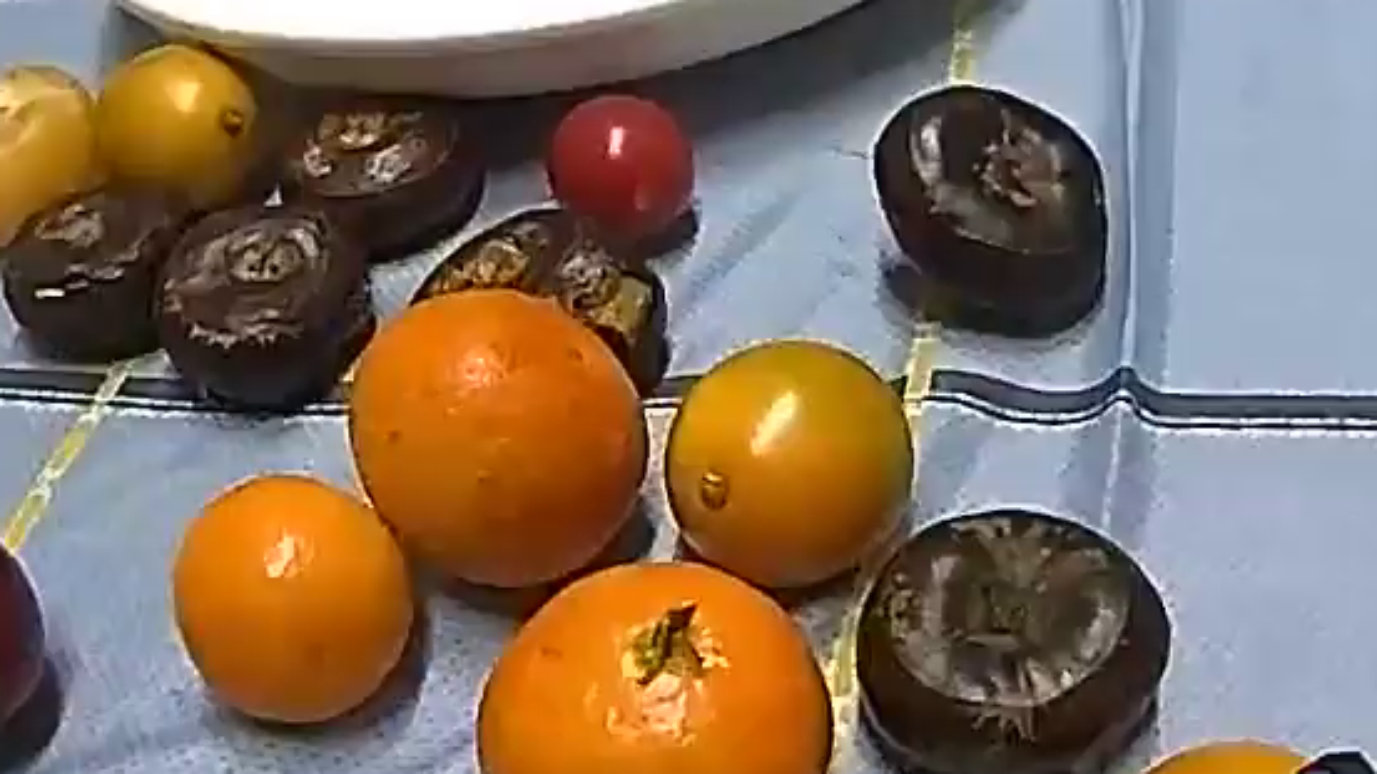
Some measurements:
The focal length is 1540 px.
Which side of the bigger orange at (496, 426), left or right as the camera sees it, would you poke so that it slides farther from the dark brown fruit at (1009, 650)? right
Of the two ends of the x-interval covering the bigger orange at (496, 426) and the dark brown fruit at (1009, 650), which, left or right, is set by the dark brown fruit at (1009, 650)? right
